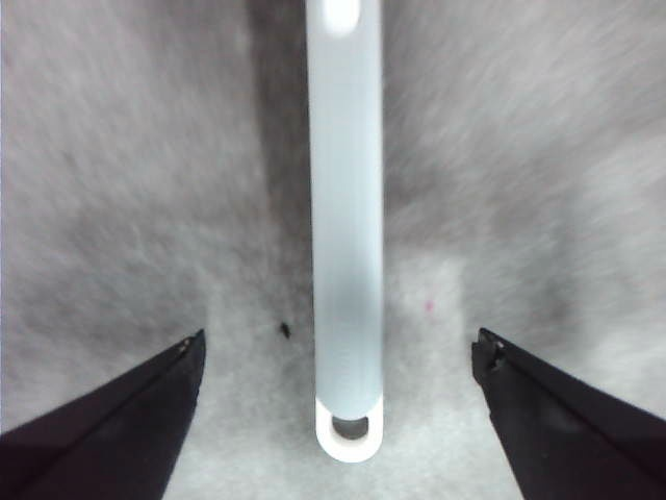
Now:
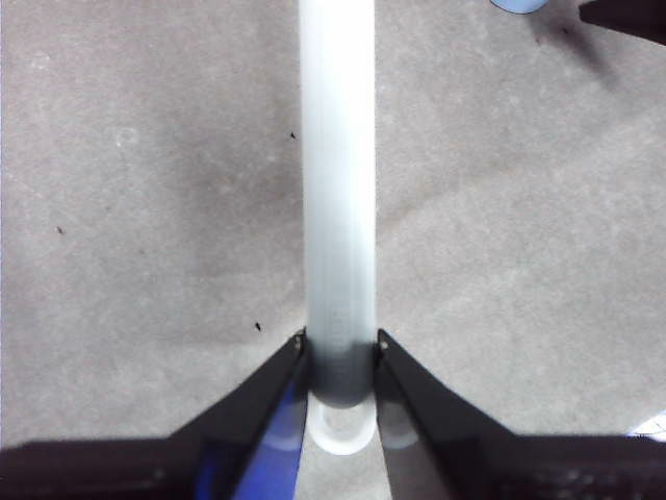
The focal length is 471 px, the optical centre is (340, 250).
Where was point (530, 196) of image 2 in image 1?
out of view
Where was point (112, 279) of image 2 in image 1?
[17, 203]
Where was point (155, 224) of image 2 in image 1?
[101, 98]
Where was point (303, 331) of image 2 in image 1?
on the gripper
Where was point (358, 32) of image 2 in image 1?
moved
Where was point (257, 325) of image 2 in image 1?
[284, 328]
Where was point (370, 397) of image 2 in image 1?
moved
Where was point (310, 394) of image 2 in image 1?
moved
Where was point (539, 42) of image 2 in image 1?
out of view
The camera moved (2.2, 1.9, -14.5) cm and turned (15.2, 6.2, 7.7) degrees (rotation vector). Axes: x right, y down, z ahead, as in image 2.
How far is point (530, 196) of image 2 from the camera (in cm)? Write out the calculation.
Match in image 1: out of view, so can't triangulate
Depth: about 31.2 cm
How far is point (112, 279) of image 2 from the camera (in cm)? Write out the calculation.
Match in image 1: (17, 203)
Lens distortion: small
Without the rotation = (17, 203) rotated by (-15.2, -6.2, -7.7) degrees = (-68, 383)
Shift in x = -68 - 112 = -180 px
Pixels from centre = -68 - 340 = -408 px
Depth = (focal length * move right - pixels from centre * move ahead) / shift = (471 * 2.2 - (-408) * (-14.5)) / (-180) = (1036.2 - 5916) / (-180) = -4879.8 / (-180) = 27.1 cm
